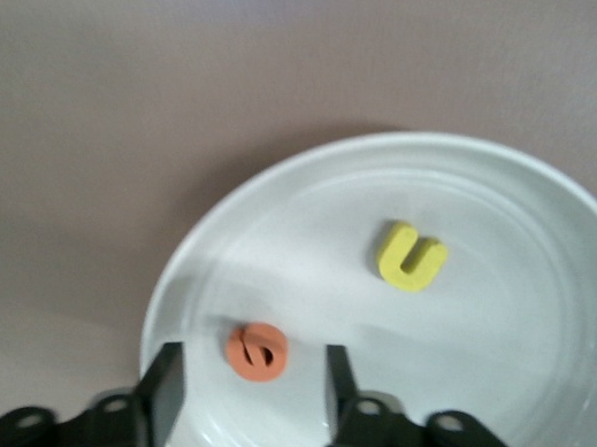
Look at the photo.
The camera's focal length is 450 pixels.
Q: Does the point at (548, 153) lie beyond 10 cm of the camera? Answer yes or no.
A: yes
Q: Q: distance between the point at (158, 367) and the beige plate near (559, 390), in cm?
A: 17.1 cm
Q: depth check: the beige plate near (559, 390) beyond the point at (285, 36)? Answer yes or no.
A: yes
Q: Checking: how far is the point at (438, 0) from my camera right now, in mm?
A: 155 mm
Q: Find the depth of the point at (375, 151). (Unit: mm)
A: 152 mm
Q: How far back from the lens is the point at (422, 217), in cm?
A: 17.7 cm
